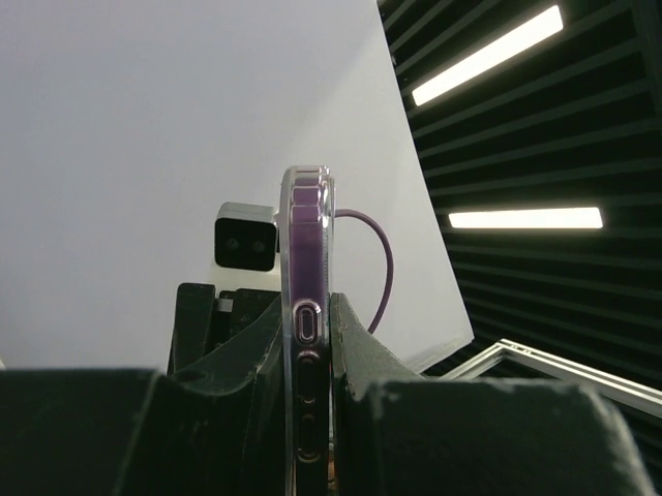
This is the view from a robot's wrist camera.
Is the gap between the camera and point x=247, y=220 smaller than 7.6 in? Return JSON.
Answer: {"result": false}
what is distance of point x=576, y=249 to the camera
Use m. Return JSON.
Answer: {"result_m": 2.353}
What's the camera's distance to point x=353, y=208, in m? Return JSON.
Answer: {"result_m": 0.943}
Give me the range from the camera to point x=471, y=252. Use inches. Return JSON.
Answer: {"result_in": 124.9}
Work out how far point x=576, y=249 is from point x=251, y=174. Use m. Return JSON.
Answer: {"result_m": 2.206}
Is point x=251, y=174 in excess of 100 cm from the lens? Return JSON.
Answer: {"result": false}
